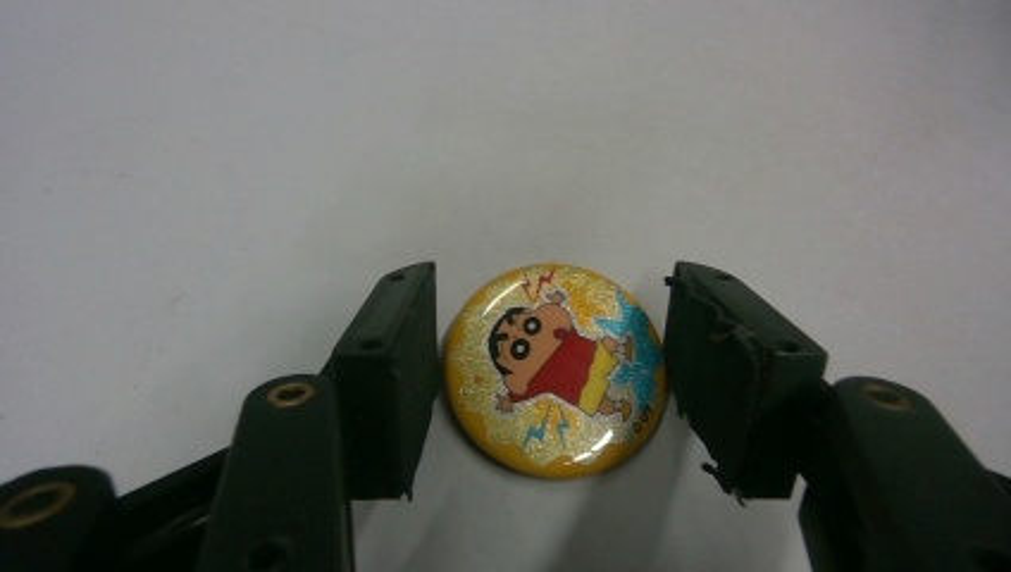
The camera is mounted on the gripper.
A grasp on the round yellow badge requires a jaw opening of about 4.4 centimetres.
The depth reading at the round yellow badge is 9.9 centimetres.
